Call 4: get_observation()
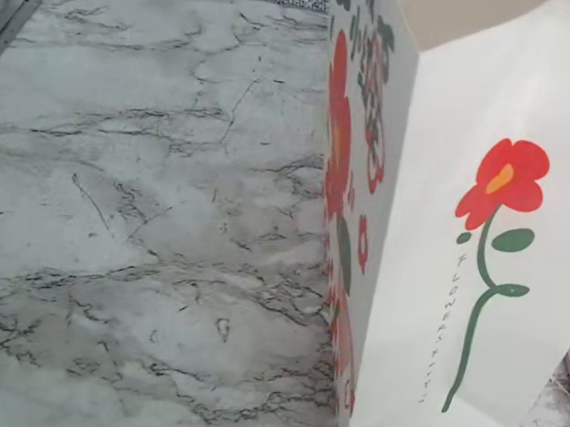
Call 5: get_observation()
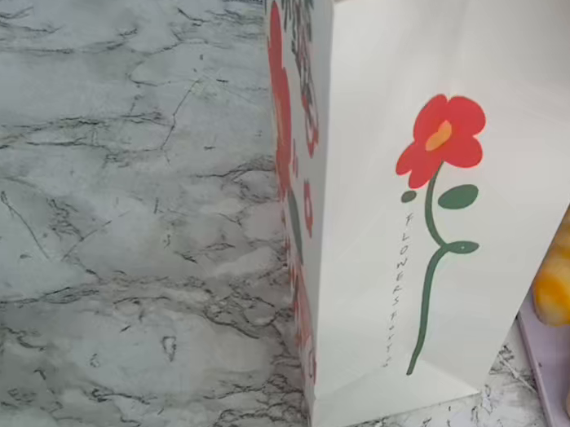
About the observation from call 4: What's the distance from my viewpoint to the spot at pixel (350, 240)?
24.3 cm

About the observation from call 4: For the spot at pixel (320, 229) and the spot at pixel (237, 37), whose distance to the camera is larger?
the spot at pixel (237, 37)

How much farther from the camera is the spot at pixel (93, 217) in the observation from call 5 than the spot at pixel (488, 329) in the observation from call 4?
21.4 cm

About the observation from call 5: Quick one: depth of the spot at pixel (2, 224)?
43.6 cm

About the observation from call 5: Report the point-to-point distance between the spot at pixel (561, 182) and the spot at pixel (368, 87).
9.4 cm

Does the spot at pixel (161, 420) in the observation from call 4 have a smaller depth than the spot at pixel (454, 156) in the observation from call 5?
no

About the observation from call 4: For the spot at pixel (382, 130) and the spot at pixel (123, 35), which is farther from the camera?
the spot at pixel (123, 35)

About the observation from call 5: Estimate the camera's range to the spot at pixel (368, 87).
16.3 cm

